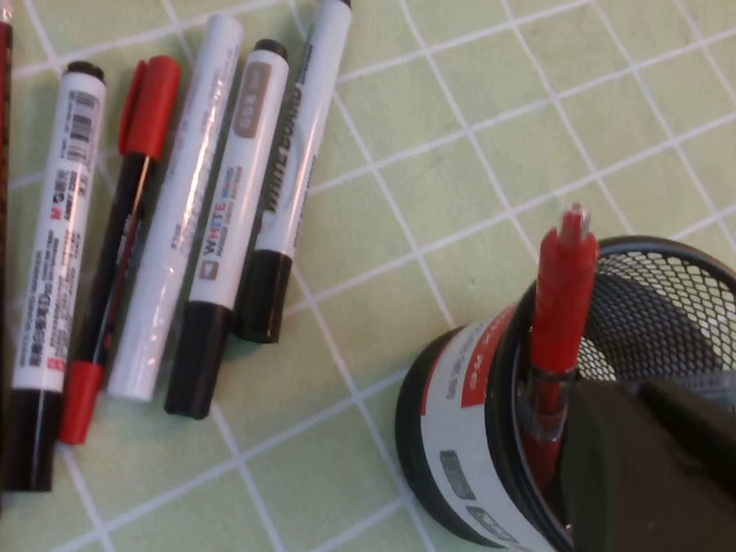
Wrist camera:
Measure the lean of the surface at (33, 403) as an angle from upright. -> Roughly 88 degrees
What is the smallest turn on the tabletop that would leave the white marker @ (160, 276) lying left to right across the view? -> Roughly 81 degrees
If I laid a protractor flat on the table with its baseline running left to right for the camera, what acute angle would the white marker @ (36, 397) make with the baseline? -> Roughly 89 degrees
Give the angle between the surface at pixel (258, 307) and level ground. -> Roughly 9 degrees
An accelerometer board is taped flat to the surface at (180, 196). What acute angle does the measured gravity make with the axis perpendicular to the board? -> Roughly 3 degrees
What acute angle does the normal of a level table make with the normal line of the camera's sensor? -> Roughly 22 degrees
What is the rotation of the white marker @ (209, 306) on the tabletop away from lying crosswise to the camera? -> Roughly 80 degrees
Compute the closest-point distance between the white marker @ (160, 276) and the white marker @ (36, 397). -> Roughly 1.3 centimeters
